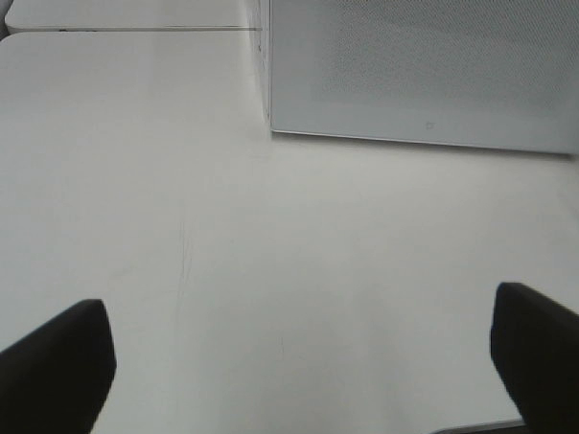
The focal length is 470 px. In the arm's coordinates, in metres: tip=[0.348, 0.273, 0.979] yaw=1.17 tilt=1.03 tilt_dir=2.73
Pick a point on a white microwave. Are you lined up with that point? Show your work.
White microwave: at (495, 74)
Where the gripper would land if lowered vertically: below the image
Error right in the image ≈ 0.199 m
Error up in the image ≈ 0.356 m
Image right, in the arm's axes = (cos(yaw), sin(yaw)) = (cos(1.17), sin(1.17)) = (0.390, 0.921)
Image up, in the arm's axes = (-sin(yaw), cos(yaw)) = (-0.921, 0.390)
Move = error right × image right + error up × image up = 0.199 × (0.390, 0.921) + 0.356 × (-0.921, 0.390) = (-0.250, 0.322) m
New position = tip + move = (0.348, 0.273) + (-0.250, 0.322) = (0.098, 0.595) m
Distance to move = √((-0.250)² + 0.322²) = 0.408 m
Lined up (within 0.02 m)? 0.408 ≥ 0.02, so no
